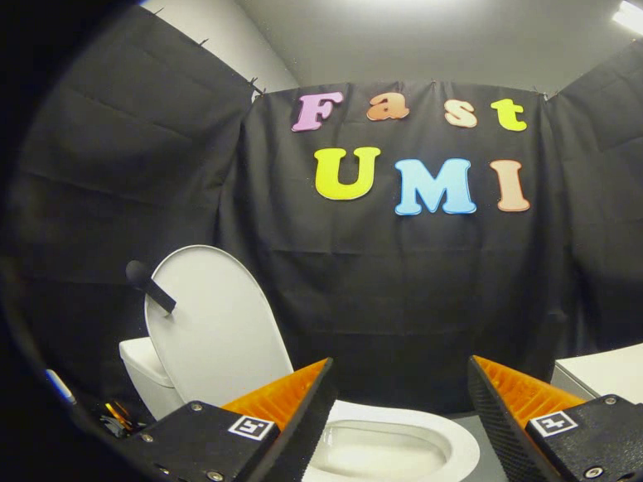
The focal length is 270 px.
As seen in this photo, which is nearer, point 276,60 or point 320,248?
point 320,248

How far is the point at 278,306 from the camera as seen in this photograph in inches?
48.51

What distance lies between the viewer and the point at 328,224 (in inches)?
48.20

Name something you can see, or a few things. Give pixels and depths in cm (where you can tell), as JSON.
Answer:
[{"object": "white oval plastic toilet lid", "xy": [213, 324]}, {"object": "white glazed ceramic toilet bowl", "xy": [433, 468]}, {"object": "short dark handle", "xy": [151, 285]}, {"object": "white cistern", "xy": [141, 365]}, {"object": "black cloth wall", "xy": [399, 303], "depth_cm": 109.7}]

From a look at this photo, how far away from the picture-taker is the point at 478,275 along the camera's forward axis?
40.21 inches

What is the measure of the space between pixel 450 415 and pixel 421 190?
127.2 cm

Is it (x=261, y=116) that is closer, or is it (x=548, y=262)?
(x=548, y=262)

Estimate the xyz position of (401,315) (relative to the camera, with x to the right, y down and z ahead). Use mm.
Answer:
(330, 372, 1088)

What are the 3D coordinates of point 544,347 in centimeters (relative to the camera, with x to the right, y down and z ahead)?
(98.7, 58.6, 84.6)

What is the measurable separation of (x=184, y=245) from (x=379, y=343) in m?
1.026

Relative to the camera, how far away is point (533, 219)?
0.972m

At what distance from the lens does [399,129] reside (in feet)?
4.005

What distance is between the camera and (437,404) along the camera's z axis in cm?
99.3

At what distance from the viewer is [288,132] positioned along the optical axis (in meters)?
1.360

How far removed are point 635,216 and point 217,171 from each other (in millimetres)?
1931

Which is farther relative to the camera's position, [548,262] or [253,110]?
[253,110]

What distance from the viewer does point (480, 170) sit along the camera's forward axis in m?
1.077

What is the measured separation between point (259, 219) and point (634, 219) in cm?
164.9
